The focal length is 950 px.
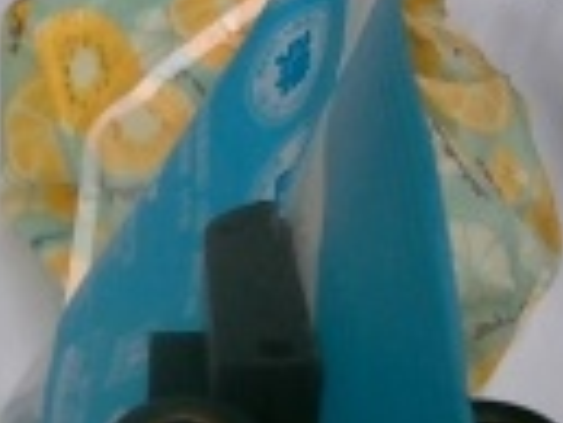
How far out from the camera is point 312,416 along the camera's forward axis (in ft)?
0.27

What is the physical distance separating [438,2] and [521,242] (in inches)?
5.28

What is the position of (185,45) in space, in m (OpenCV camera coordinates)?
(-0.037, -0.063, 0.357)

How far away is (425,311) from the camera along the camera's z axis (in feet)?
0.24

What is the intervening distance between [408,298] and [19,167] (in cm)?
30.7

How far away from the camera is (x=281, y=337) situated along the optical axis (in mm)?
84

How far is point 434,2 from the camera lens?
0.45 meters

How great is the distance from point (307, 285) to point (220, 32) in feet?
0.92

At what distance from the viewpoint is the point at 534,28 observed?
0.59m

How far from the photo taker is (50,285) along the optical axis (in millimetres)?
402

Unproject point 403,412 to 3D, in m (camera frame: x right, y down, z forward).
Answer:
(0.009, 0.015, 0.071)

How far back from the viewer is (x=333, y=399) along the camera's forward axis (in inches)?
3.19

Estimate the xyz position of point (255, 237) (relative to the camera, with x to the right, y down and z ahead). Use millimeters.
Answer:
(-3, 3, 108)

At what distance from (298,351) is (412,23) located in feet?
1.23

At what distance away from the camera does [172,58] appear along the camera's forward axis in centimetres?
35.3

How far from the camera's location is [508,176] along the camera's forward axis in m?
0.42
